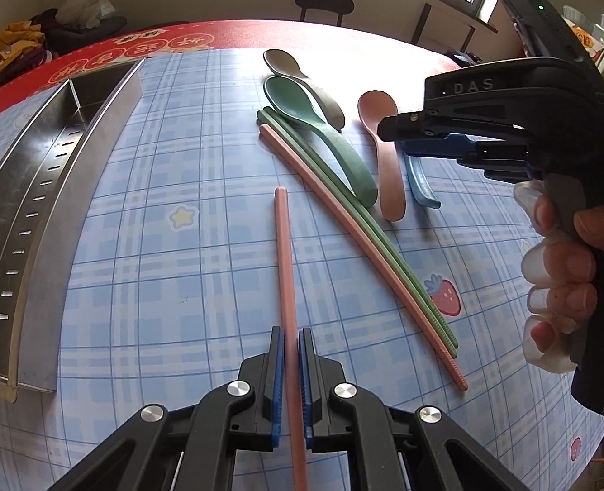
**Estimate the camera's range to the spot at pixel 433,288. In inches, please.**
Somewhere near 6.1 in.

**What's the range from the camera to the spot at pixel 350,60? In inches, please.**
13.1 in from the camera.

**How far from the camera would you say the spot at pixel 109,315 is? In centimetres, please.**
Roughly 11.4 cm from the viewpoint.

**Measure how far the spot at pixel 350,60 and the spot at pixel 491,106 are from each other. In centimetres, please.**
About 30.8 cm.

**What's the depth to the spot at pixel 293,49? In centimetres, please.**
Close to 32.4 cm.

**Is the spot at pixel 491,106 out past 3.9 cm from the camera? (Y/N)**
Y.

